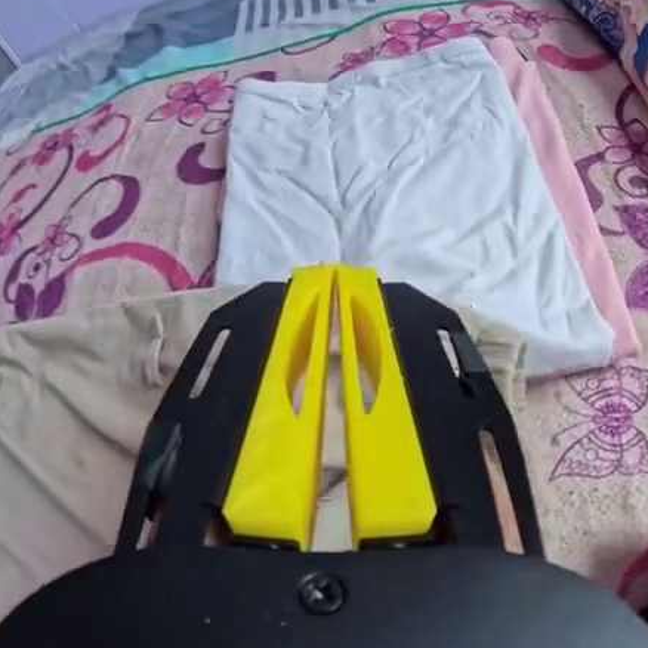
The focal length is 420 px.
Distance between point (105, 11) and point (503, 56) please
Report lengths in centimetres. 124.4 centimeters
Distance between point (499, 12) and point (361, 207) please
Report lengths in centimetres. 40.0 centimeters
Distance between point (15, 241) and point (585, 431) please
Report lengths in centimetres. 73.7 centimeters
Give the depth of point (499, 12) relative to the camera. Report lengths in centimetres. 43.3 centimeters
